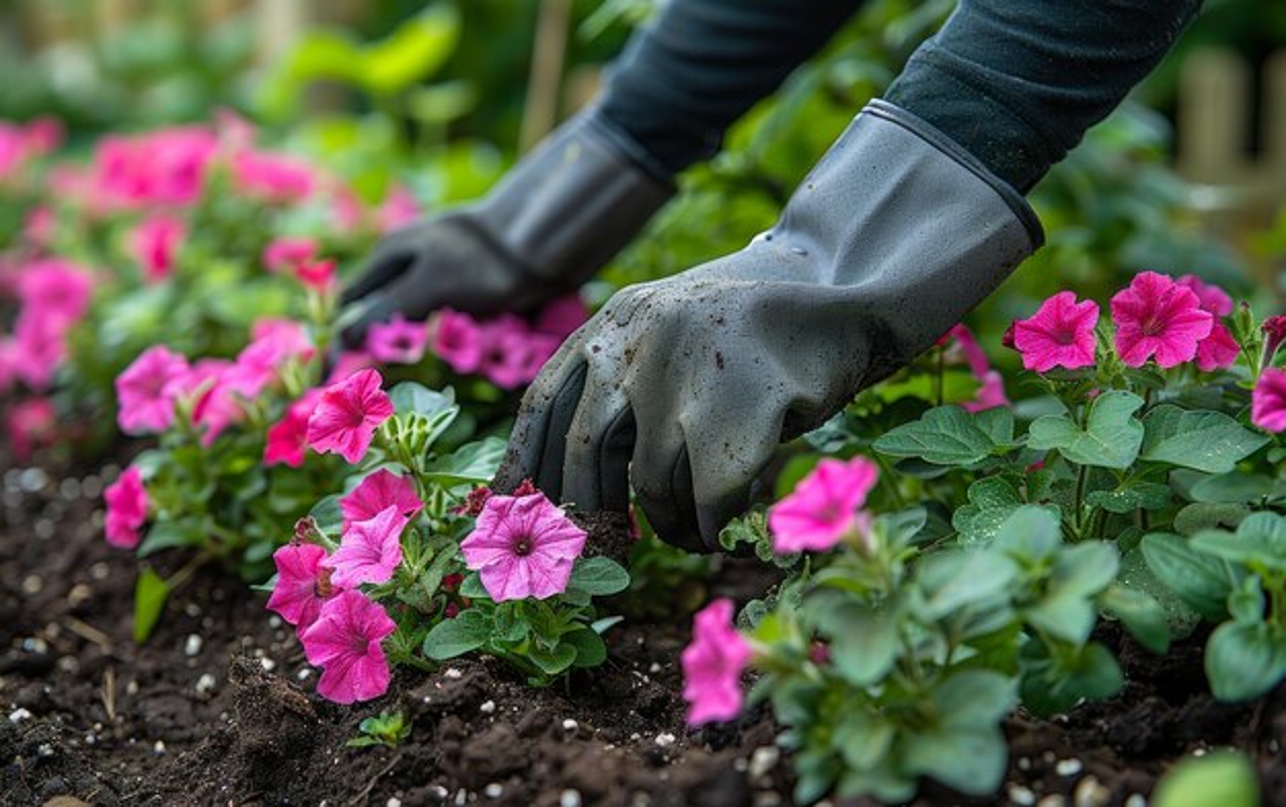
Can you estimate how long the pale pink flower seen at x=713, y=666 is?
1.7 inches

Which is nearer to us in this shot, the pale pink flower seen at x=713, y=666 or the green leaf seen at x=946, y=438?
the pale pink flower

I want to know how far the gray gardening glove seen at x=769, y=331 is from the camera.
36.2 inches

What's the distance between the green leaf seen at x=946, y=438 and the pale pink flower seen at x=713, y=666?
7.6 inches

